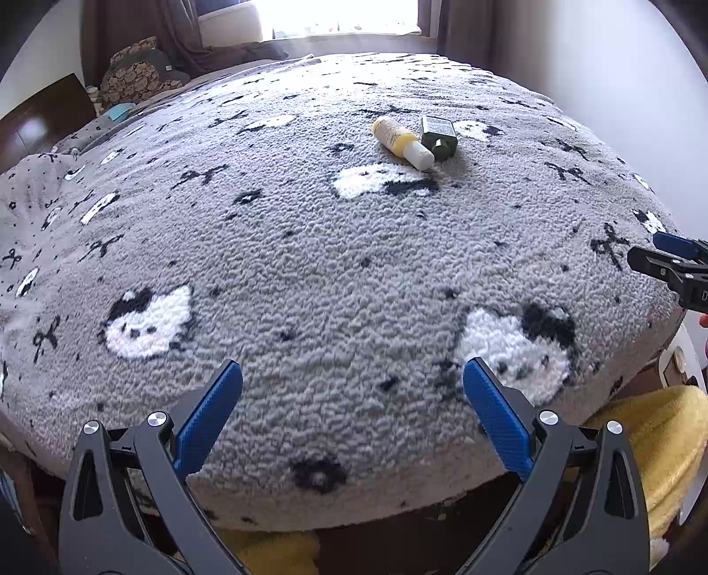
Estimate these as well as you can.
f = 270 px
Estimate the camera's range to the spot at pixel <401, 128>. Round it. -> 25 centimeters or so.
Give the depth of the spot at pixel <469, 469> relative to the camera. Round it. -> 12 centimeters.
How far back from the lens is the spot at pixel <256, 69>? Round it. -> It's 75 centimeters away.
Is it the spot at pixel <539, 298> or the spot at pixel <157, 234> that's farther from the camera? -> The spot at pixel <157, 234>, I'd say.
